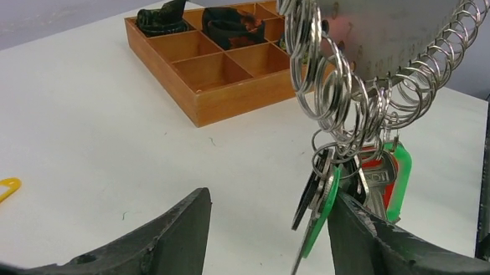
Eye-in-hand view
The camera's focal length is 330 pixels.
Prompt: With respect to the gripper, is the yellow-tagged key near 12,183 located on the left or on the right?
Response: left

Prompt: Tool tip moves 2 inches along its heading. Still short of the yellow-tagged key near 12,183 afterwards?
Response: yes

